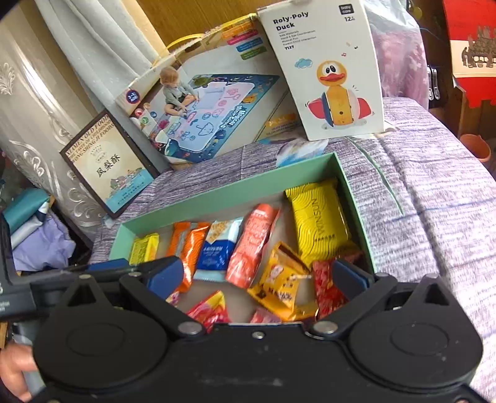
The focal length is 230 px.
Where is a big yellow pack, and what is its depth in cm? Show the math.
Position in the image: (322, 231)
Edge pixels: (296, 228), (343, 213)
Size in the image = sqrt((343 - 296)^2 + (228 - 213)^2) = 49 px
Real size: about 5.6 cm
Depth = focal length * real size / size in the image = 230 * 5.6 / 49 = 26.3 cm
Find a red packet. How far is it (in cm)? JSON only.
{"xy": [210, 311], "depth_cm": 24.2}
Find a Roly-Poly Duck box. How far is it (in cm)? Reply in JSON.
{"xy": [321, 41], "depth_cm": 23.8}
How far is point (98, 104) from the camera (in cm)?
43.4
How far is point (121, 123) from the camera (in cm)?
42.0
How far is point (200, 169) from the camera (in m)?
0.461
